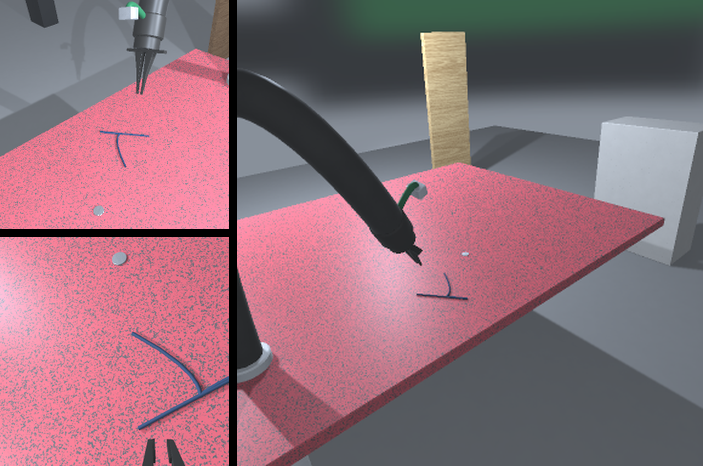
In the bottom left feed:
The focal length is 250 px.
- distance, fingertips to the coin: 26.8cm
